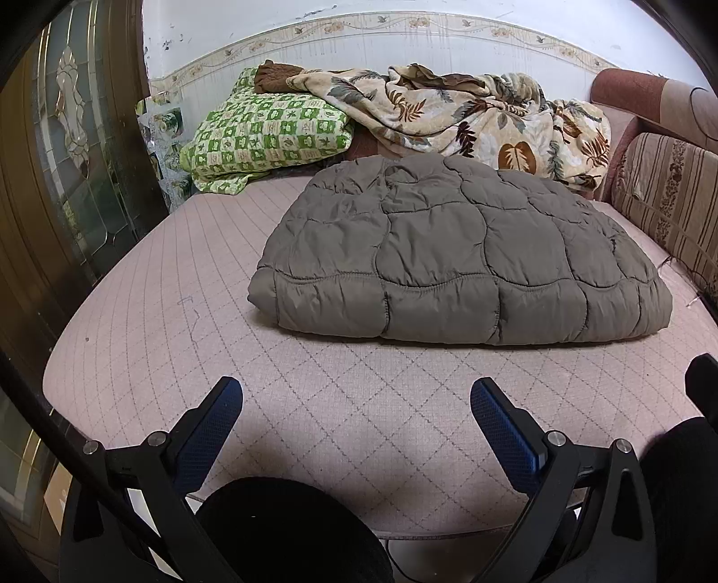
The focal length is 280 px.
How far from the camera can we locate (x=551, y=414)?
18.6cm

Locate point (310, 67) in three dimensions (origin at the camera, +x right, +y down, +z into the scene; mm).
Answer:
(-172, -848, 735)

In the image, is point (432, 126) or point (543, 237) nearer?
point (543, 237)

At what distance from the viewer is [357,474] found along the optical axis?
17.8cm

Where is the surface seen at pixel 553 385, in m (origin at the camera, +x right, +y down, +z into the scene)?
(0.185, 0.082, 0.205)

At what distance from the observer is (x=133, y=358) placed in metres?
0.259

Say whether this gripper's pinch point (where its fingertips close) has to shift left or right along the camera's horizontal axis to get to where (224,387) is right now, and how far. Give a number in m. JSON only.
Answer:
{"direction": "left", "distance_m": 0.053}

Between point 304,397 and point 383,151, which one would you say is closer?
point 304,397

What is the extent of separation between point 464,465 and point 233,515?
0.175 metres

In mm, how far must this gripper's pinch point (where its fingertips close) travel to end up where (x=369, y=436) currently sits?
102

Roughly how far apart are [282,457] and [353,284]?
156mm

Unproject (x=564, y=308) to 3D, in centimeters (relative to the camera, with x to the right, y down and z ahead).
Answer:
(19.1, 0.8, 20.3)

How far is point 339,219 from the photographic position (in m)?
0.300

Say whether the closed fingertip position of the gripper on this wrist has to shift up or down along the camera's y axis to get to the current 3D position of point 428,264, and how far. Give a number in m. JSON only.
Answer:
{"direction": "up", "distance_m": 0.064}

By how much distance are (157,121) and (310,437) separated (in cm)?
116.5

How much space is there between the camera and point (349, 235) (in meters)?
0.264

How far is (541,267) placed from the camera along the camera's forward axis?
0.699 feet

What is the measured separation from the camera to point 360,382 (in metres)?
0.236

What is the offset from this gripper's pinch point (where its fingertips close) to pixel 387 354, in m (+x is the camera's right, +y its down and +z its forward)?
(0.028, 0.018, 0.127)

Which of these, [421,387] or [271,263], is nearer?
[421,387]

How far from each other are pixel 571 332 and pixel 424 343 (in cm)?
15.4

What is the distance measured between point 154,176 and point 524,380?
1289 mm

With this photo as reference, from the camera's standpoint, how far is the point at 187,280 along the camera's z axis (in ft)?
1.255

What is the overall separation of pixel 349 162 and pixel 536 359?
1.237 ft

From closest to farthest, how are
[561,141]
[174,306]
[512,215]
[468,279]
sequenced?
[468,279], [512,215], [174,306], [561,141]

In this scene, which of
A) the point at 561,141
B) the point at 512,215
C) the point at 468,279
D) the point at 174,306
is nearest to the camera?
the point at 468,279

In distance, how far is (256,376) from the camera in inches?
9.65
